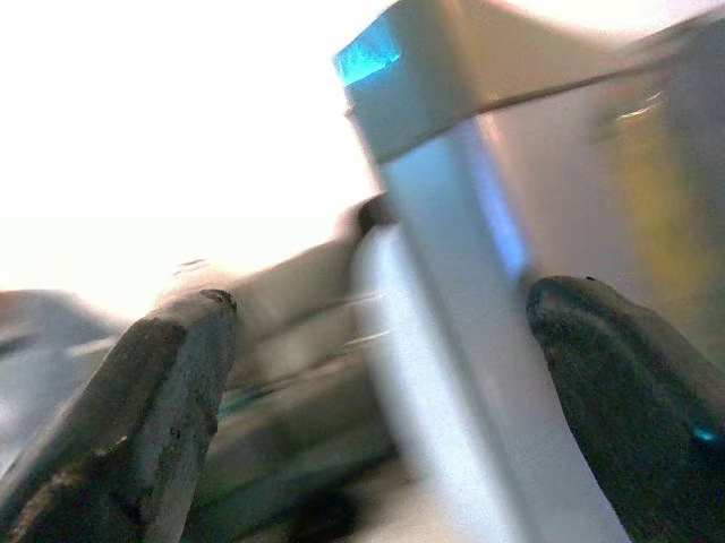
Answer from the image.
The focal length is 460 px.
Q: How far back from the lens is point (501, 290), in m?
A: It's roughly 0.108 m from the lens.
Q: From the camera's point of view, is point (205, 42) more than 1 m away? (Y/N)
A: N.
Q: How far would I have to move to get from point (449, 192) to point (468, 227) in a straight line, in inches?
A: About 0.4 in apart.
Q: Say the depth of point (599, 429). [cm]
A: That's 7.9 cm.
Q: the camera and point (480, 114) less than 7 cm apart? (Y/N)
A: N.
